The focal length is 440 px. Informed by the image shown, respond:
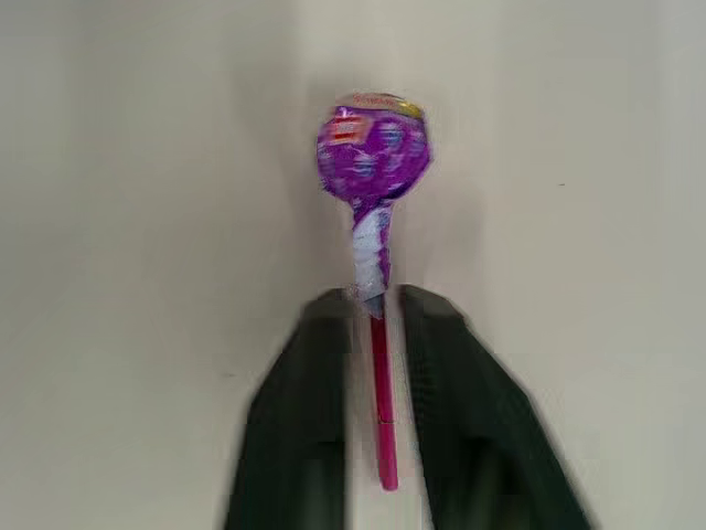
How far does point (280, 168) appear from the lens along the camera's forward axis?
0.103 metres

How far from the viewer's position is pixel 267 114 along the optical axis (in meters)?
0.102

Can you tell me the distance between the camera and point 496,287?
0.350 feet

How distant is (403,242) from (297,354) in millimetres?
42

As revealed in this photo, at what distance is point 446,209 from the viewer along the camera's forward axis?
4.13 inches

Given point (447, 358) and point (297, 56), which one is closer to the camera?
point (447, 358)

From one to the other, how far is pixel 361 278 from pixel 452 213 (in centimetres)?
2.9

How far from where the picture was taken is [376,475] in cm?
10.9

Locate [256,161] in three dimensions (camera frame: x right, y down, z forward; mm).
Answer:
(-21, -24, 102)

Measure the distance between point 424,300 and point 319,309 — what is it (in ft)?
0.065

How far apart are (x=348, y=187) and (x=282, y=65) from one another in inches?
1.42

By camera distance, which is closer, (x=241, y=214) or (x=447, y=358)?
(x=447, y=358)

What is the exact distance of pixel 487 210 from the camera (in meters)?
0.107

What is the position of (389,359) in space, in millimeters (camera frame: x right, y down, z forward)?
(10, 22, 101)

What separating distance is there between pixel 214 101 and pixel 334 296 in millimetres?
54

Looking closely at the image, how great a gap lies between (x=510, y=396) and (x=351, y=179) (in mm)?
49

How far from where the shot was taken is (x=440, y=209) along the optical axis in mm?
105

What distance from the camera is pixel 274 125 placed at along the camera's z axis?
0.335 feet

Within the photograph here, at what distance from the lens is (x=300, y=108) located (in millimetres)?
102

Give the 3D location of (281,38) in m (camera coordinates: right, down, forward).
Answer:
(-0.015, -0.052, 0.099)
